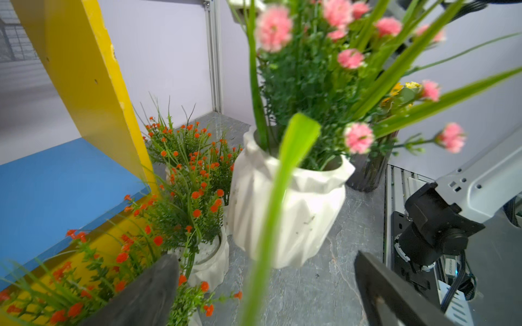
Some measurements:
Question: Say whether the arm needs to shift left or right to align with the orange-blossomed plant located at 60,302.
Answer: Left.

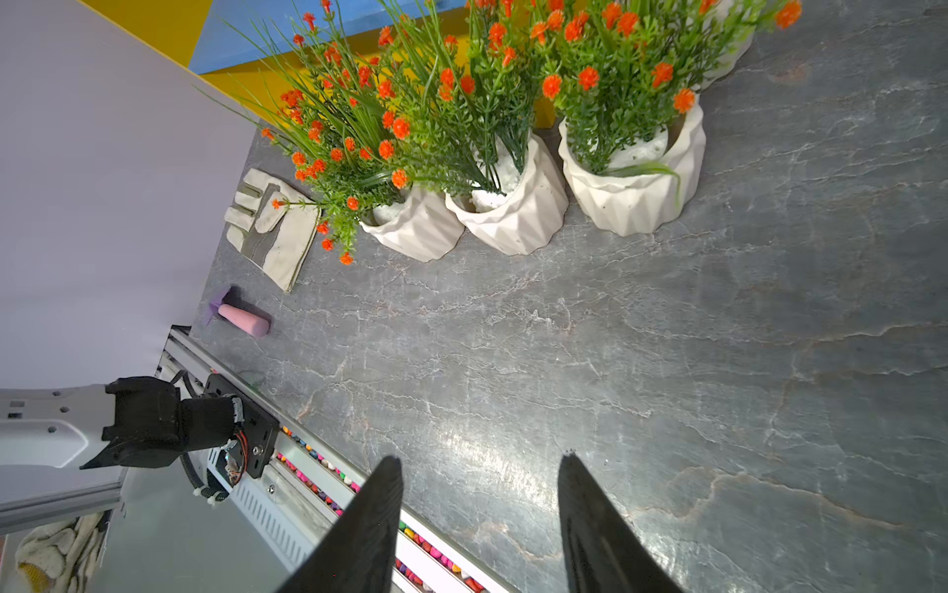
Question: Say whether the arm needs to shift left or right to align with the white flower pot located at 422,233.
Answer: Left.

